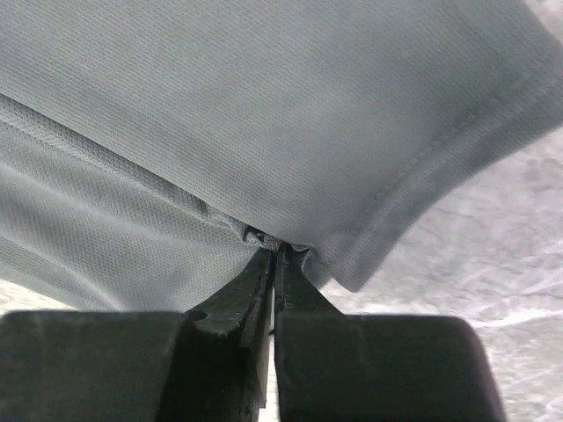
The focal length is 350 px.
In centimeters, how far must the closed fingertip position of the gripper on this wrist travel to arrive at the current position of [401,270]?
5.9

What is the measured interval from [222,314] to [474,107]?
102 mm

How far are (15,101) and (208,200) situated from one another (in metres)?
0.073

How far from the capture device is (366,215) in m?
0.138

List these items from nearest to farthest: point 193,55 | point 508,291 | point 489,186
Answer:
point 193,55 < point 489,186 < point 508,291

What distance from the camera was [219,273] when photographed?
165 mm

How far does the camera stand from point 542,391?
8.27 inches

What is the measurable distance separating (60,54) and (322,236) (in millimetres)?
111

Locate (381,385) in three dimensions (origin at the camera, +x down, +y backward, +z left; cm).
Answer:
(1.5, -3.0, -0.8)

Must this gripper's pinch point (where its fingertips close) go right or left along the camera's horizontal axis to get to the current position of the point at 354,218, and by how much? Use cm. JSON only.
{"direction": "right", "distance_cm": 3.2}

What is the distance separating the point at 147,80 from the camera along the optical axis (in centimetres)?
11.3

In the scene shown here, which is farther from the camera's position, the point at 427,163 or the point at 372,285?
the point at 372,285

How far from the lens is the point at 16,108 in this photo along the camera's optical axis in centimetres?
12.0

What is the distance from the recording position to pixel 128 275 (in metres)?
0.166

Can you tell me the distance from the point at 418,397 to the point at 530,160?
0.126 meters

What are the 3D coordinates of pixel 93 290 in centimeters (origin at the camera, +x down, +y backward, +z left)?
(4.1, -17.1, 9.7)

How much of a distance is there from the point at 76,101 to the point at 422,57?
0.374 ft

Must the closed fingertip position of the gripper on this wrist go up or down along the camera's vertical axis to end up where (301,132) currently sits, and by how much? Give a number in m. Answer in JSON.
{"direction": "up", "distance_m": 0.045}

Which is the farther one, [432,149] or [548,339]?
[548,339]

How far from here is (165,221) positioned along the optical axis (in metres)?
0.146

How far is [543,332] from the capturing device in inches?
7.03

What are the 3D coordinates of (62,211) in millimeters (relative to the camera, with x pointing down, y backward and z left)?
(1, -147, 97)

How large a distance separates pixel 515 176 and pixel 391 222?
48 mm

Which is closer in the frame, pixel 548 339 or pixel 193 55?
pixel 193 55

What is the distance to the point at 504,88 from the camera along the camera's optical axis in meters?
0.108

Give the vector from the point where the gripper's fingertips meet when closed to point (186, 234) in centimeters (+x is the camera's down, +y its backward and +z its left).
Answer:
(-0.8, -0.1, 3.9)

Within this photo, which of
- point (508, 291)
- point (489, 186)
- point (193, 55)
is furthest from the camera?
point (508, 291)
